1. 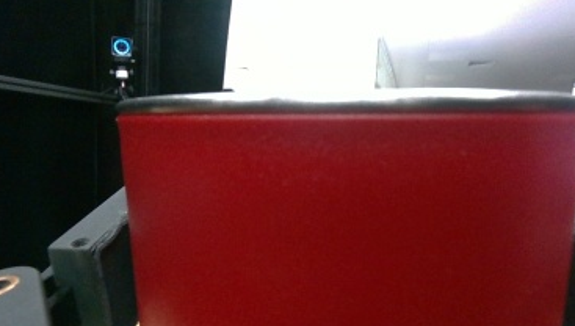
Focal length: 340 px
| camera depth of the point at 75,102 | 1.30 m. |
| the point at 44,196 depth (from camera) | 1.22 m. |
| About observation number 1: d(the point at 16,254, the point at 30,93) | 0.54 m. |
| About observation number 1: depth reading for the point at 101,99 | 1.36 m. |
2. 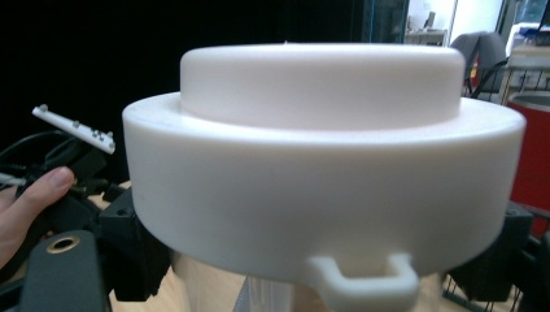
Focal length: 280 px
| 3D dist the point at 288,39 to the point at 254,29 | 0.19 m. |
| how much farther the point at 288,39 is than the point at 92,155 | 1.23 m. |
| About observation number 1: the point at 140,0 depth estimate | 1.50 m. |
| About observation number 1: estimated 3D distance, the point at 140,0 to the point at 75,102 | 0.54 m. |
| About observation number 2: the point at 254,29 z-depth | 1.42 m. |
